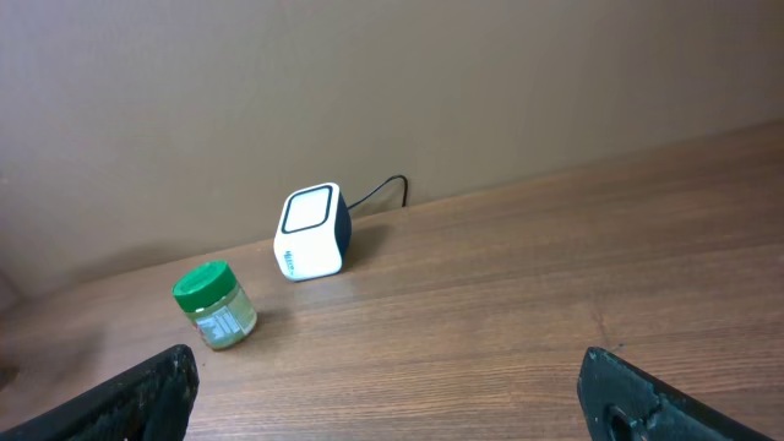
<question>Which way should a virtual pan shift the view, left or right, so that the green-lidded jar drifts toward the edge?</question>
<answer>Right</answer>
<question>To measure how far the green-lidded jar is from the gripper, holding the tape's zero end at the gripper, which way would the tape run as seen from the camera, right or left?</question>
<answer>Left</answer>
